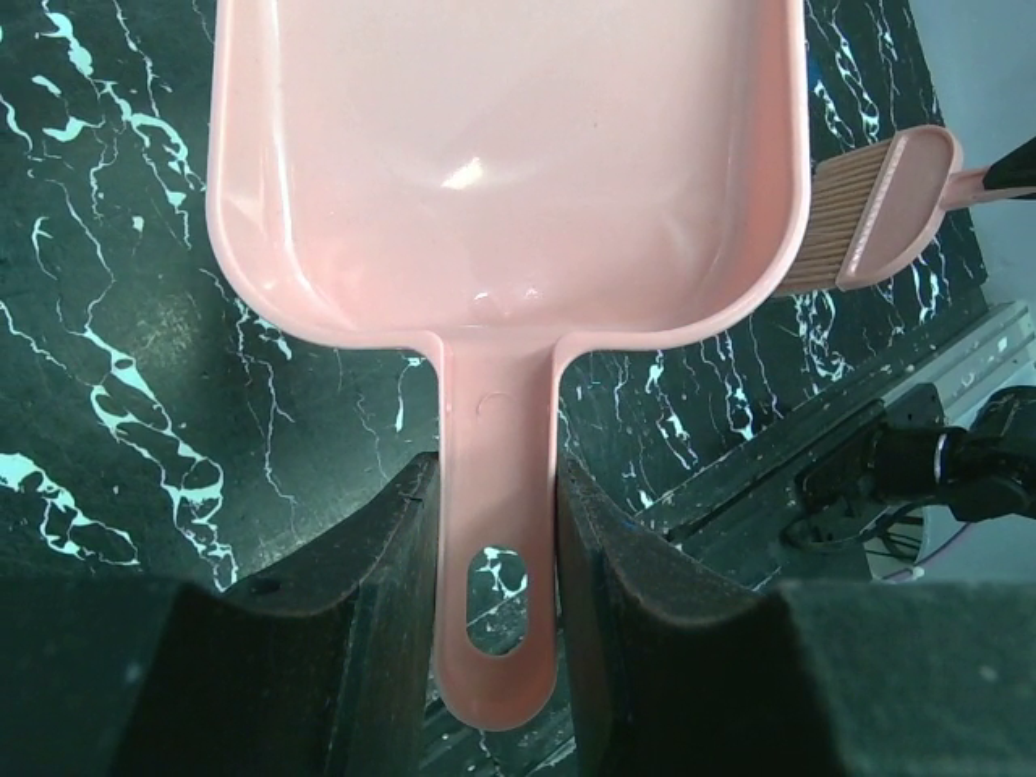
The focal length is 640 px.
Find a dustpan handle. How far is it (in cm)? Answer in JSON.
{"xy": [497, 389], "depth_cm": 13.5}
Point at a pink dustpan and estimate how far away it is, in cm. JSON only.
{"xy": [497, 186], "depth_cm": 16.6}
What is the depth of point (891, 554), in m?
0.54
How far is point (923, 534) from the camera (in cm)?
55.5
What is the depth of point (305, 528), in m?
0.32
